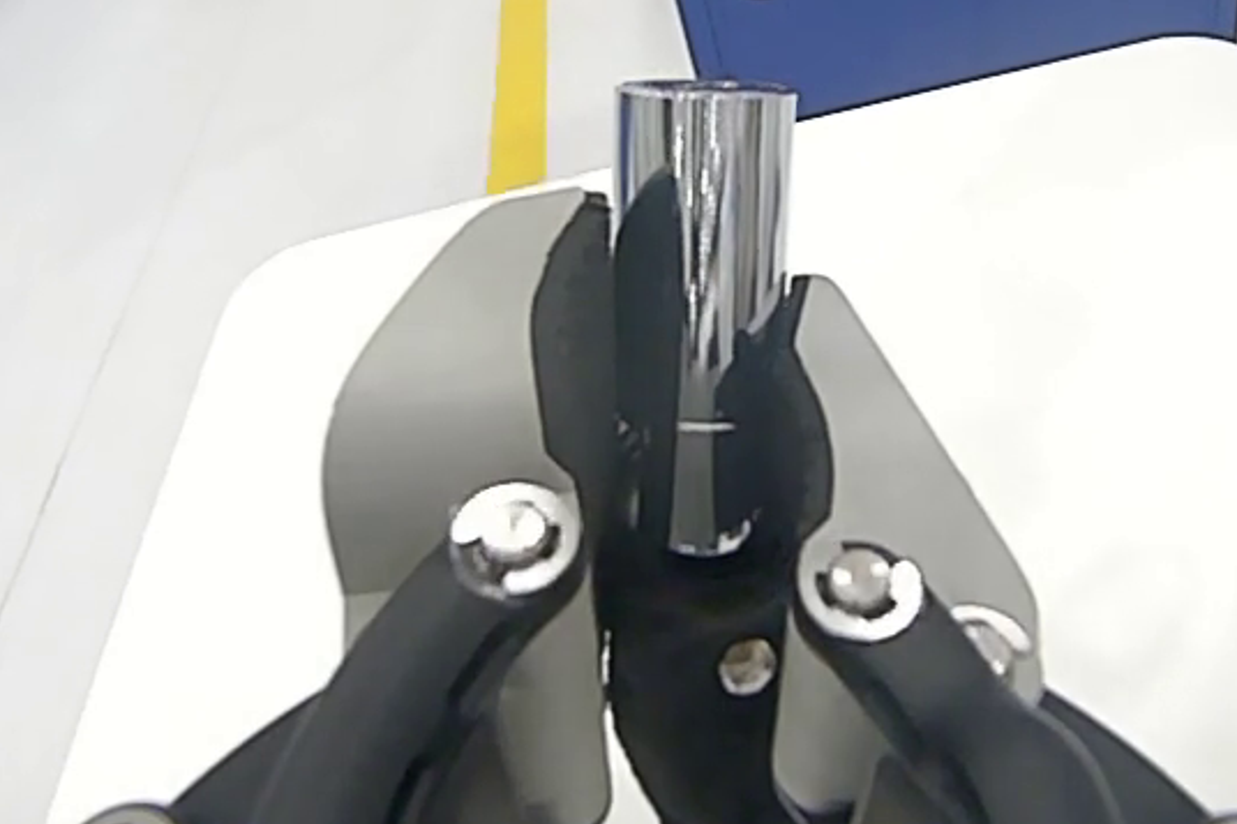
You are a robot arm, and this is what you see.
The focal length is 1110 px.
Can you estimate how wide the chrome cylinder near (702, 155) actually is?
1.7 centimetres
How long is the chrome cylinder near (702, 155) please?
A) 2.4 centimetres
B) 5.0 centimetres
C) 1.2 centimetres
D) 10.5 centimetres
B) 5.0 centimetres
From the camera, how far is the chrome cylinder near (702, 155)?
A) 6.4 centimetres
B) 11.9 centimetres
B) 11.9 centimetres
